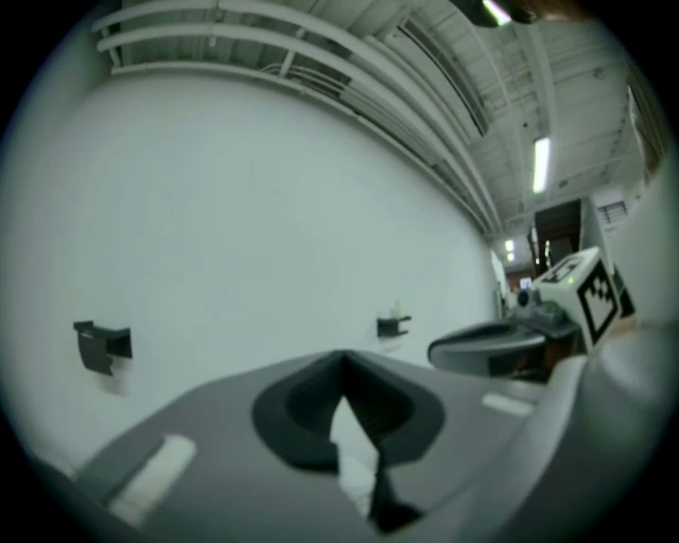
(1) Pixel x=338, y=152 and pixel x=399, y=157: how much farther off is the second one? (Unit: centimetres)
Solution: I'd say 42.8 cm.
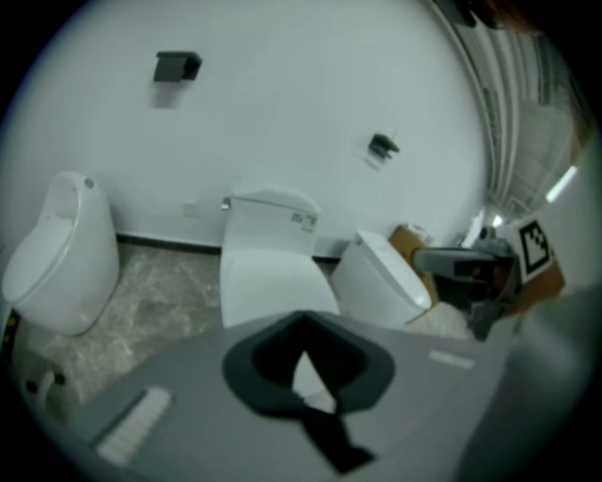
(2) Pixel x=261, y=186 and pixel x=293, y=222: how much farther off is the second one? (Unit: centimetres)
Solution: I'd say 9.3 cm.
